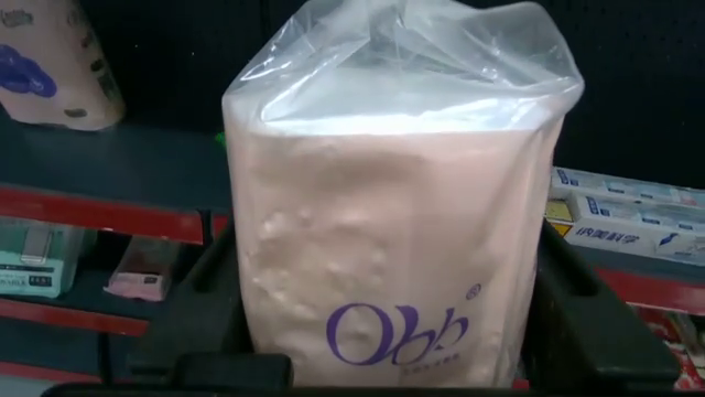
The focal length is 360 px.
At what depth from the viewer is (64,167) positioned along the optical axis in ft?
1.575

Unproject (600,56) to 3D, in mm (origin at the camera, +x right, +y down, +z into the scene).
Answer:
(382, -214, 539)

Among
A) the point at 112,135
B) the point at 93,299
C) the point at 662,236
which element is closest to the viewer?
the point at 662,236

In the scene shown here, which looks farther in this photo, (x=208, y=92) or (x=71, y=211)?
(x=208, y=92)

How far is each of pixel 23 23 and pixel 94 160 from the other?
0.555 feet

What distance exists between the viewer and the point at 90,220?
0.457 meters

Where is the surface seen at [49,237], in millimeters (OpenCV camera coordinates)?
(-652, 86, 781)

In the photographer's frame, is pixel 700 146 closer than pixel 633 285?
No

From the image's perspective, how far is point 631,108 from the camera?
577 mm

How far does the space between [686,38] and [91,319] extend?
116.4cm

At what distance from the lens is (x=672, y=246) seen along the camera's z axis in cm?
40.8

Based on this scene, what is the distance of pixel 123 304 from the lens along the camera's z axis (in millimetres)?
767

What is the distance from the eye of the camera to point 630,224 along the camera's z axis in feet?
1.299

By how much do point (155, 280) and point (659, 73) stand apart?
98.7 centimetres

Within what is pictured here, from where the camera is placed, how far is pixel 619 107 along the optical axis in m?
0.579

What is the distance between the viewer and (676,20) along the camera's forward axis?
0.495 metres

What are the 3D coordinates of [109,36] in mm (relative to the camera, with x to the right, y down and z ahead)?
(-398, -268, 597)

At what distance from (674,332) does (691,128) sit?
18.88 inches

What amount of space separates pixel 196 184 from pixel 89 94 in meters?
0.199

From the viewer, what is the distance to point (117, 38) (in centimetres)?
59.8

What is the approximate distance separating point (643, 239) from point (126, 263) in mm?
922

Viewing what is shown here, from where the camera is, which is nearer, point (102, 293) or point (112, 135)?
point (112, 135)

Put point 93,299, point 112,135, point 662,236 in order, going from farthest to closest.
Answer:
point 93,299
point 112,135
point 662,236
